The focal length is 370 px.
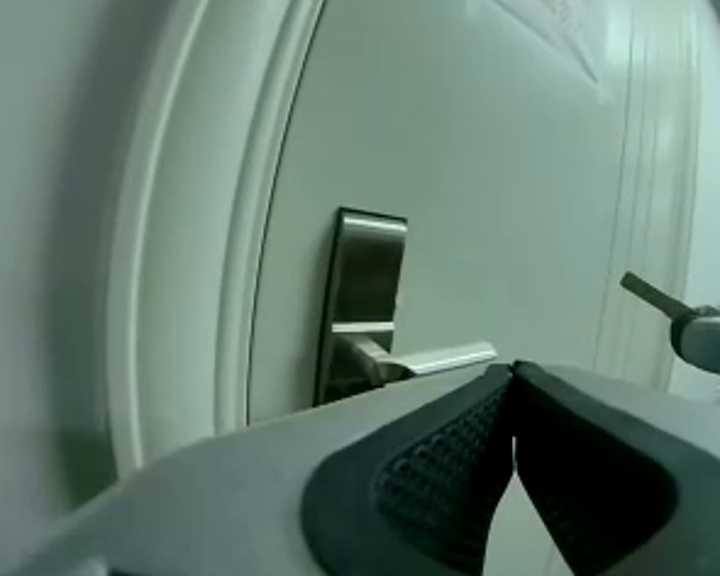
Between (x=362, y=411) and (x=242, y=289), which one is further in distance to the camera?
(x=242, y=289)

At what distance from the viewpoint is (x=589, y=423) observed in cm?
7.0

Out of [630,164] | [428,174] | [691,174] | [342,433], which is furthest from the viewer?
[691,174]

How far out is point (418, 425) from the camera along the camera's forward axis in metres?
0.09

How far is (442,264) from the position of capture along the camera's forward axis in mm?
397

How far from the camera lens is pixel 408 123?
0.34 meters

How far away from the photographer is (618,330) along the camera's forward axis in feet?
2.03

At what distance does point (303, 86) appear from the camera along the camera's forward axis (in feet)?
0.95

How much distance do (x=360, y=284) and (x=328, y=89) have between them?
0.17 meters

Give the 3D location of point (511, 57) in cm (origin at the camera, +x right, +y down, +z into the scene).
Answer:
(17.1, -28.0, 36.3)

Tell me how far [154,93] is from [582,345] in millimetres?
648

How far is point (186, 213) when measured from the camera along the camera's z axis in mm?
267

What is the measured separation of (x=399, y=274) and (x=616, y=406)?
0.29 meters

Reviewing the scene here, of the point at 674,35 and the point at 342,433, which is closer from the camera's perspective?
the point at 342,433

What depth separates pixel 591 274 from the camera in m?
0.53

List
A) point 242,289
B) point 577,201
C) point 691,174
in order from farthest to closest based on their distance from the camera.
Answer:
1. point 691,174
2. point 577,201
3. point 242,289

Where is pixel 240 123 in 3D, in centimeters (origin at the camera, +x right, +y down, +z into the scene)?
(-9.6, -11.7, 27.0)

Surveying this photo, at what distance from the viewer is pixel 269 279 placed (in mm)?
324

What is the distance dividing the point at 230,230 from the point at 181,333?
0.272ft

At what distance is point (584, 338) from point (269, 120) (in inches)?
22.57

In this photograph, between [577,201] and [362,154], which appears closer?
[362,154]

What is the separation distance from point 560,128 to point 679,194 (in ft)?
1.80

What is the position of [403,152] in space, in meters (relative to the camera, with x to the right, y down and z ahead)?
(0.038, -0.130, 0.343)
